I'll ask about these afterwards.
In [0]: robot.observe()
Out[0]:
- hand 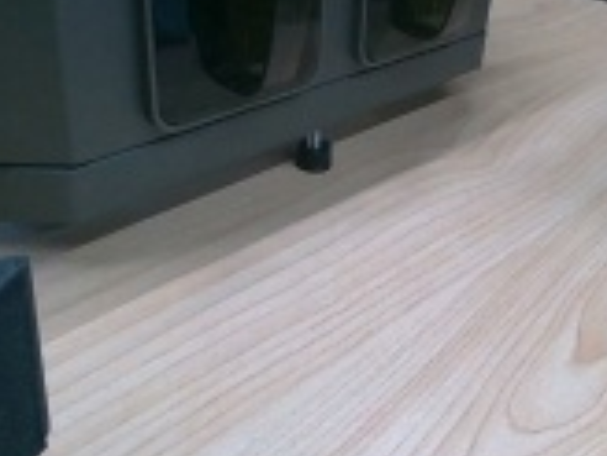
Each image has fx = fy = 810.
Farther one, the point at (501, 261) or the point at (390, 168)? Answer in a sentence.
That would be the point at (390, 168).
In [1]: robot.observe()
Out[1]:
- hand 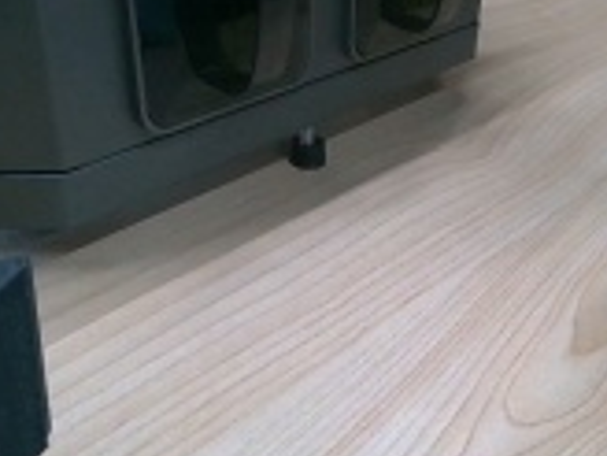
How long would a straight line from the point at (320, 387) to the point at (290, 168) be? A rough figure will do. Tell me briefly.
About 13 cm.
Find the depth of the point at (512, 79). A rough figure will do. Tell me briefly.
Approximately 43 cm.
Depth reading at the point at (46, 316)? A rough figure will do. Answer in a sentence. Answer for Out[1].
I'd estimate 23 cm.
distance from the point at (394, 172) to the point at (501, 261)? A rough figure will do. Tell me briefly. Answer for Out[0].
Best guess: 7 cm.
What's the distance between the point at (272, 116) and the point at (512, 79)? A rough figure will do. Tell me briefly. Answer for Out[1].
Around 18 cm, point to point.
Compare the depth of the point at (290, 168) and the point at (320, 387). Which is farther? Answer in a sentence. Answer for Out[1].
That's the point at (290, 168).
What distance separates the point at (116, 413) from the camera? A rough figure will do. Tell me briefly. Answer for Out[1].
Depth: 20 cm.
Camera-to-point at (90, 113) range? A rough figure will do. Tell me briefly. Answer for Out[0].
23 cm, roughly.
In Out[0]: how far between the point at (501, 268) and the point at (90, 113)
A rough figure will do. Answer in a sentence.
They're about 14 cm apart.
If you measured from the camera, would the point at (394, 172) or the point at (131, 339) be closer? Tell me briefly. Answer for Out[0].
The point at (131, 339).
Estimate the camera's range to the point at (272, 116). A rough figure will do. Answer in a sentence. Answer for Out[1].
It's roughly 30 cm from the lens.
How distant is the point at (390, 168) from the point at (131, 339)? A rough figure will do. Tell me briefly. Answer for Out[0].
Around 15 cm, point to point.
